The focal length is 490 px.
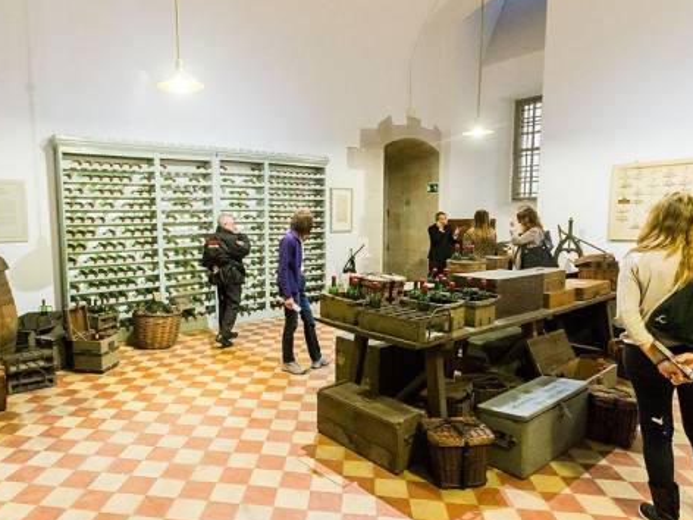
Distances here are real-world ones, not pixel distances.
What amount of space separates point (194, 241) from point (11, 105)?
2.75m

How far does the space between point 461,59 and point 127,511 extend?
34.5ft

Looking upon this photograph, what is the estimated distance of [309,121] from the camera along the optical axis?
815cm

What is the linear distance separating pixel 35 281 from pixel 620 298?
572cm

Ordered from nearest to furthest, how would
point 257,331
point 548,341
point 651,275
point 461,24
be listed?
point 651,275 < point 548,341 < point 257,331 < point 461,24

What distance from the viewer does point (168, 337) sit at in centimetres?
593

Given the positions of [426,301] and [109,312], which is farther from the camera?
[109,312]

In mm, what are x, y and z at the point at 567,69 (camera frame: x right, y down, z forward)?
(3591, -3158, 8906)

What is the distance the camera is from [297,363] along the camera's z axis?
543 cm

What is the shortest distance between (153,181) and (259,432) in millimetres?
3928

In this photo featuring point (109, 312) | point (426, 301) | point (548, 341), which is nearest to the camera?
point (426, 301)

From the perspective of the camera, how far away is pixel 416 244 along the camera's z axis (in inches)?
441

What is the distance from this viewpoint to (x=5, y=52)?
197 inches

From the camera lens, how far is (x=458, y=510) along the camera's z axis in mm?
2915

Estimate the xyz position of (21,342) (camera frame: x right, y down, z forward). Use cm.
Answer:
(-352, 90, 485)

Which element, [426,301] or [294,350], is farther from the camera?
[294,350]

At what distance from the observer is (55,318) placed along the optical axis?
5124 millimetres

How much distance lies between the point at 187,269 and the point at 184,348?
4.06 feet

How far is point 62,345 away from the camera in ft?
16.8

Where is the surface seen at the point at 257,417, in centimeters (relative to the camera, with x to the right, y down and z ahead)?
(-76, 133, 404)

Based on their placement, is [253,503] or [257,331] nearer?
[253,503]

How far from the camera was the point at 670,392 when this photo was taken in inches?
108

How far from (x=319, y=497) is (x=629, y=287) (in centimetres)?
206
